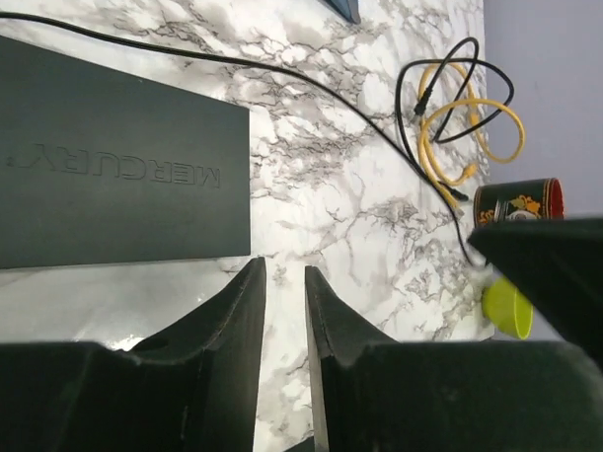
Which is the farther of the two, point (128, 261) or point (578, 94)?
point (578, 94)

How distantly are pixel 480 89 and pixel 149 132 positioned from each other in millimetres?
664

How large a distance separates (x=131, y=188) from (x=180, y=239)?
38 mm

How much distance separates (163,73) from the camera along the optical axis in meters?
0.24

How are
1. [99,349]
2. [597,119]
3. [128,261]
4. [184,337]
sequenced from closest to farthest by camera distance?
1. [99,349]
2. [184,337]
3. [128,261]
4. [597,119]

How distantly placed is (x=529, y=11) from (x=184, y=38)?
0.73 metres

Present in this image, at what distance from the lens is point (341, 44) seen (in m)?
0.39

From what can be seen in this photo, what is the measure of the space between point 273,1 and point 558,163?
598 mm

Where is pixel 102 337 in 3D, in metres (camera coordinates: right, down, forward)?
(-0.109, 0.061, 0.210)

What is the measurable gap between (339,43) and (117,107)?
25.6 centimetres

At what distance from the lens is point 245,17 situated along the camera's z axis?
294 millimetres

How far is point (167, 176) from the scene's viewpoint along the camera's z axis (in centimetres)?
21.5

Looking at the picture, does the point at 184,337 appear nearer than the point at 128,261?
Yes

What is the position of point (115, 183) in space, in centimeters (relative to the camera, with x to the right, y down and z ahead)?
(-9.4, -2.2, 19.4)

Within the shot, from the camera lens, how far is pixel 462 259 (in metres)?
0.60

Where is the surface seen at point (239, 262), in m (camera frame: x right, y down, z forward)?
(-0.045, 0.026, 0.281)

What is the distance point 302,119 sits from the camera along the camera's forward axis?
33.7cm

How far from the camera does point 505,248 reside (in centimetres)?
19.5

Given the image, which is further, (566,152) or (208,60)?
(566,152)

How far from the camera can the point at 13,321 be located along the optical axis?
0.18 metres

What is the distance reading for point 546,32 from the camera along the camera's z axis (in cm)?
69.2

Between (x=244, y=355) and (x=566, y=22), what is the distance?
2.762ft

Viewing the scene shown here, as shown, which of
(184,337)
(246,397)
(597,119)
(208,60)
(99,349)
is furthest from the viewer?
(597,119)
